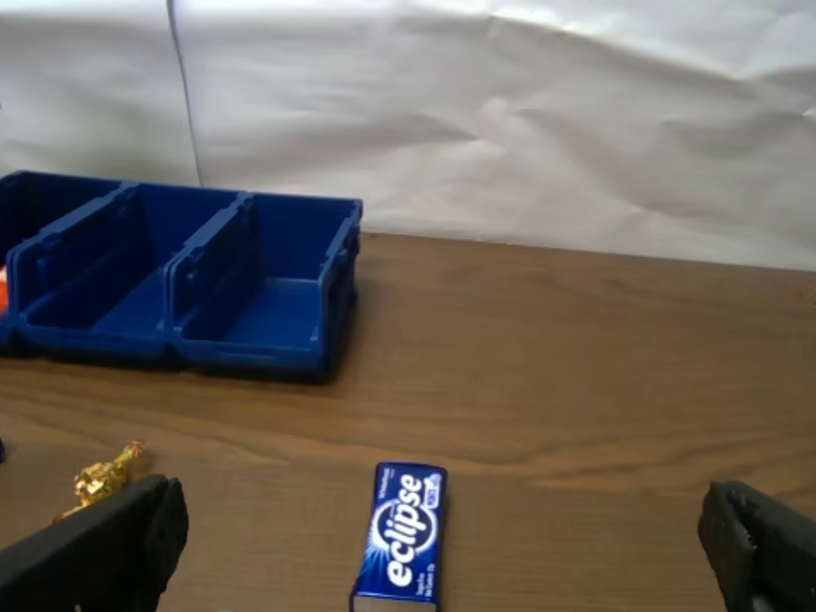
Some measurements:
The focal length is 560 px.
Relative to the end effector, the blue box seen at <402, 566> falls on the left.
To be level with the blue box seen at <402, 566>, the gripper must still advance 9.0cm.
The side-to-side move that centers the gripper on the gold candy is 18.0cm left.
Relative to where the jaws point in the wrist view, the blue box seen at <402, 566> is 14.3cm down.
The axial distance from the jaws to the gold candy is 13.2cm.
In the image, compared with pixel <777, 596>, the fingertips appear higher.
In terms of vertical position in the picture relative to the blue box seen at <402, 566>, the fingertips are further up.
